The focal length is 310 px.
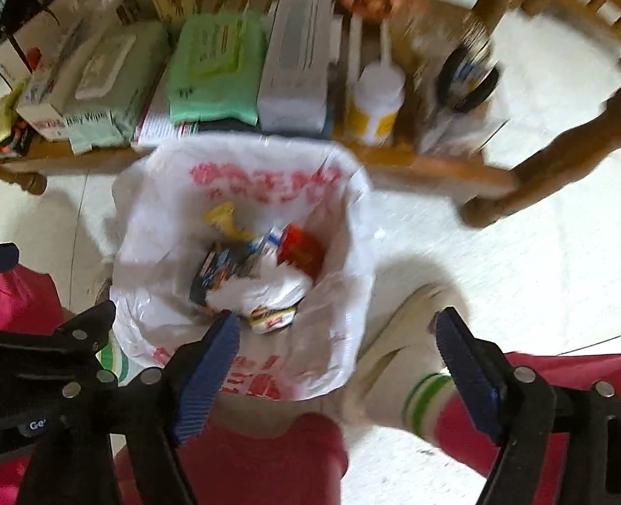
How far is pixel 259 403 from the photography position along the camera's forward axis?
0.446 m

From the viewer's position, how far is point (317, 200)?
1.119 feet

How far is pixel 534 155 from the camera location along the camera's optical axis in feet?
0.919

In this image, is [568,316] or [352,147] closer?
[352,147]

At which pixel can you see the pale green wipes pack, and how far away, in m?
(112,77), 0.256 m

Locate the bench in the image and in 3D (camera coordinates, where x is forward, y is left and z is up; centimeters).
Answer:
(421, 165), at (32.1, -12.3, 9.7)

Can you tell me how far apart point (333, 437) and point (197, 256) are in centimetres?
31.8

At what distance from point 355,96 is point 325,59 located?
0.055 meters

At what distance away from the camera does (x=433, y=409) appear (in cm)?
25.2

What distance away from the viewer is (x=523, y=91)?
537mm

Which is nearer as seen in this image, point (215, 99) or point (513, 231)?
point (215, 99)

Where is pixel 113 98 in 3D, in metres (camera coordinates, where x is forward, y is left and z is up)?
(0.261, 0.226, 0.164)

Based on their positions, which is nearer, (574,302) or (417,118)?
(417,118)

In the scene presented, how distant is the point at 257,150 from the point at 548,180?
1.050 ft

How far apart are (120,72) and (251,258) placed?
11.86 inches

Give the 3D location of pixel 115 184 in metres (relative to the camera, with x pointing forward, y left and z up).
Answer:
(0.258, 0.196, 0.063)

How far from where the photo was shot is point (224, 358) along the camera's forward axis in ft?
0.329

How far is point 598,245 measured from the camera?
479 mm

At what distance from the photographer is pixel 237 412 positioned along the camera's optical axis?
43.9 centimetres
